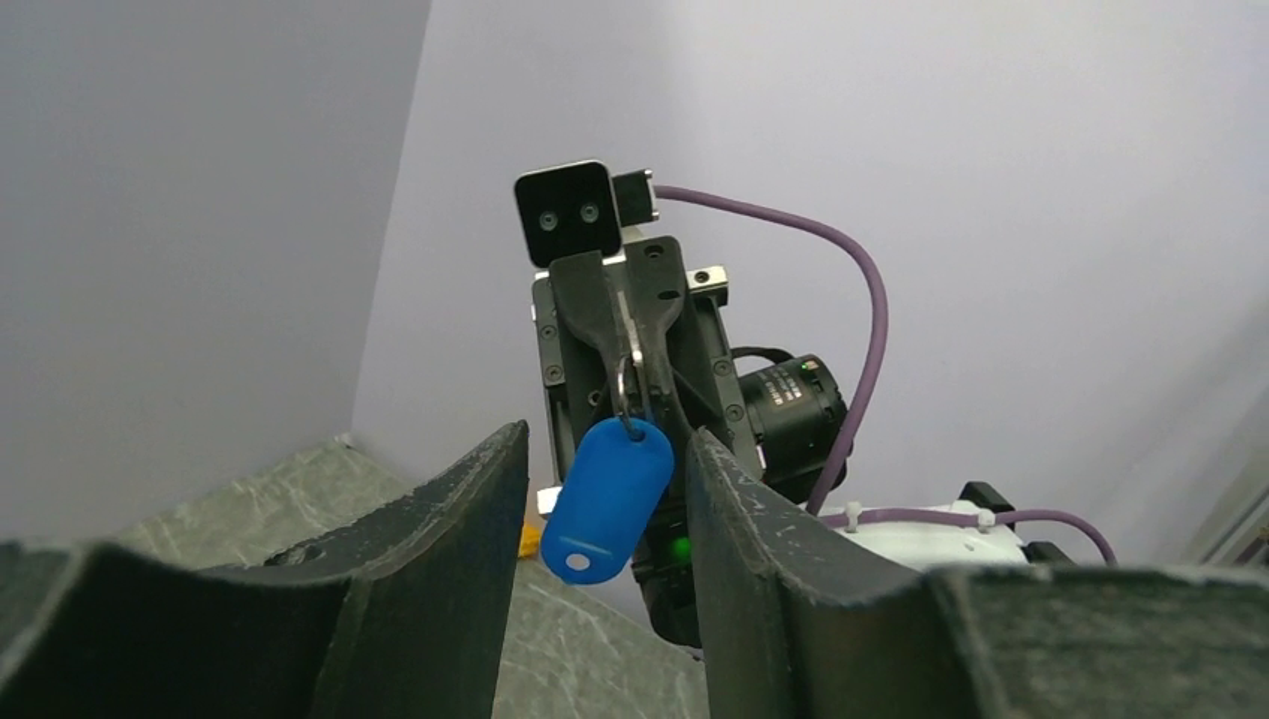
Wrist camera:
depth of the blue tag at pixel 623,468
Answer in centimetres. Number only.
13.8

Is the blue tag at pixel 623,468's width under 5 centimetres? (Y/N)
Y

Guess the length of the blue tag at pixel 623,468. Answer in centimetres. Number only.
3.7

